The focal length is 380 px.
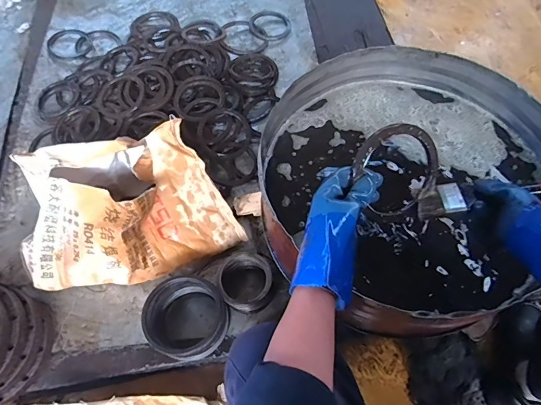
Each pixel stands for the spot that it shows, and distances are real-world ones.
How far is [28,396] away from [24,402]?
1.2 centimetres

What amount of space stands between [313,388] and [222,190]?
2.295 feet

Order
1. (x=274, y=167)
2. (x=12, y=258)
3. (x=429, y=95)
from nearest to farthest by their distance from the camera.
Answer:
1. (x=274, y=167)
2. (x=429, y=95)
3. (x=12, y=258)

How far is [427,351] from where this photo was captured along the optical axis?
2.627 feet

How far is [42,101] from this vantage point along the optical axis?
3.701 ft

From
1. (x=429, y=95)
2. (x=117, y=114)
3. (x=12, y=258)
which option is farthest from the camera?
(x=117, y=114)

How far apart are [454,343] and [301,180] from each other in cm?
48.1

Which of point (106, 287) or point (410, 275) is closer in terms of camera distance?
point (410, 275)

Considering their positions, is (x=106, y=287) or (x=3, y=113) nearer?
(x=106, y=287)

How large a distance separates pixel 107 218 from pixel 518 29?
1.270 m

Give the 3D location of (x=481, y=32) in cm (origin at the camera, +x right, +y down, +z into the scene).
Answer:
(66.4, -53.6, 119.9)

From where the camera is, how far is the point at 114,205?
0.791 m

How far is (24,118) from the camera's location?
3.669ft

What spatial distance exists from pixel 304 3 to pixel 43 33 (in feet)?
2.921

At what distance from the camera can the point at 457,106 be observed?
809 millimetres

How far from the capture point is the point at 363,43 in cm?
125.7

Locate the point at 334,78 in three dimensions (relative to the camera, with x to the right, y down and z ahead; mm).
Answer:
(139, -272, 832)

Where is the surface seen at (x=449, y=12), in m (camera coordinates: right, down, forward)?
(0.584, -0.619, 1.243)

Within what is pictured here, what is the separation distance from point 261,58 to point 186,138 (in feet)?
1.235

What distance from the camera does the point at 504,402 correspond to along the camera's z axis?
2.511 ft

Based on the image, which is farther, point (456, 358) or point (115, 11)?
point (115, 11)

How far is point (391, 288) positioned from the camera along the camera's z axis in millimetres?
646

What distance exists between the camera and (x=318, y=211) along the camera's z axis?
1.713 feet
